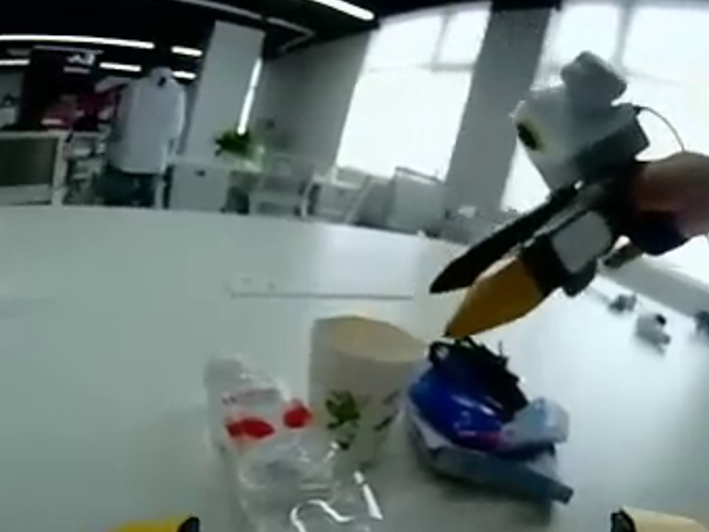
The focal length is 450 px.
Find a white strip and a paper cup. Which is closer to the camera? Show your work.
White strip: at (356, 9), depth ≈ 360.2 cm
Paper cup: at (364, 361), depth ≈ 24.5 cm
Depths: 24.5 < 360.2
Closer: paper cup
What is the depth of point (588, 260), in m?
0.209
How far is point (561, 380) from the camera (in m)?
0.523
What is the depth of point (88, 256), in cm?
51.6
